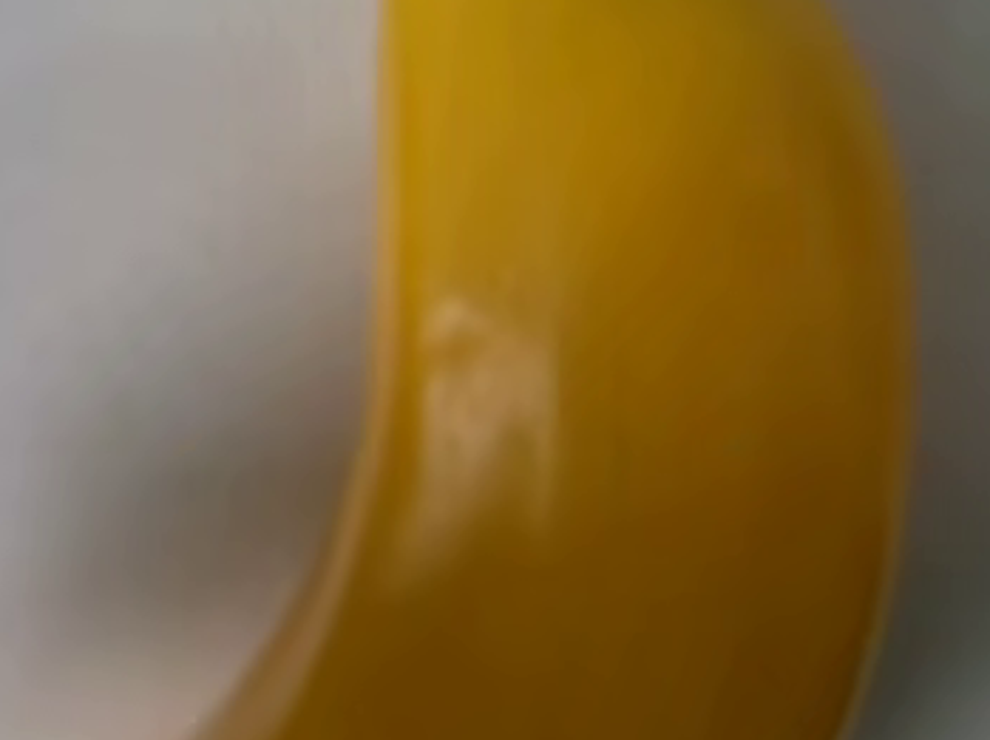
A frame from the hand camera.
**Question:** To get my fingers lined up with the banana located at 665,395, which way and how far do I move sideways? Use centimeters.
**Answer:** 1.5 cm to the right

